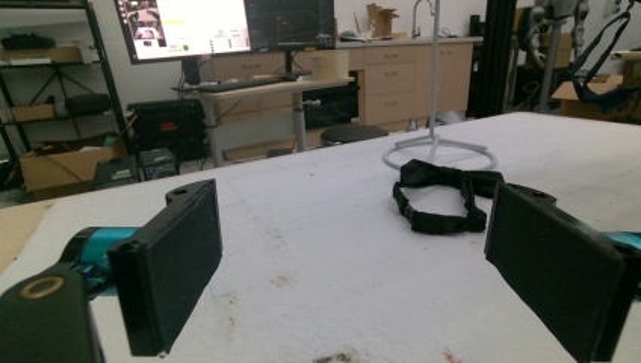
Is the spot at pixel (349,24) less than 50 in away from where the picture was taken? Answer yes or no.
no
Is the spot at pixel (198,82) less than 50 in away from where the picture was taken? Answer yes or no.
no
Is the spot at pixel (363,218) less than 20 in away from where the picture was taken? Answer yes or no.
yes
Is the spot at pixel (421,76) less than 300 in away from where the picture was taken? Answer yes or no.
yes
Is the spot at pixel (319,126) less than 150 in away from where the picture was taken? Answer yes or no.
yes
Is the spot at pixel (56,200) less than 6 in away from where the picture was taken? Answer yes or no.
no
